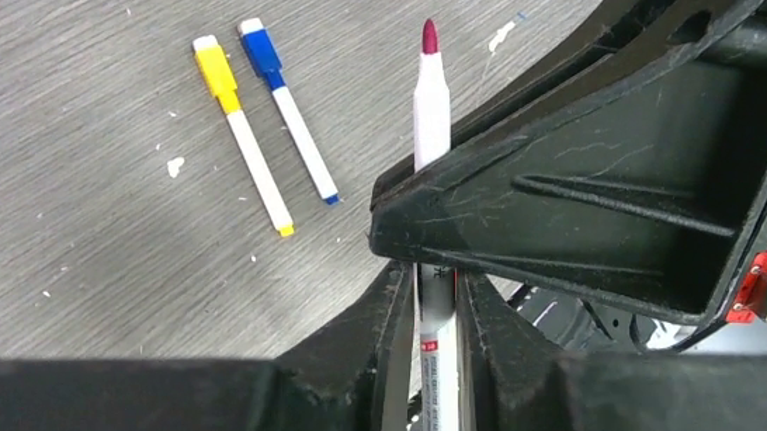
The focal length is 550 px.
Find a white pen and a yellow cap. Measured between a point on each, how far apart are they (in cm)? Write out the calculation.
White pen: at (434, 281), depth ≈ 14.1 cm
Yellow cap: at (210, 54), depth ≈ 28.6 cm
Difference across the image ≈ 15.5 cm
Depth difference = 28.6 - 14.1 = 14.5 cm
Distance = sqrt(difference across the image^2 + depth difference^2) = sqrt(15.5^2 + 14.5^2) = 21.2 cm
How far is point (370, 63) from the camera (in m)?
0.343
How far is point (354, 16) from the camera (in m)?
0.341
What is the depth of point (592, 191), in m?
0.121
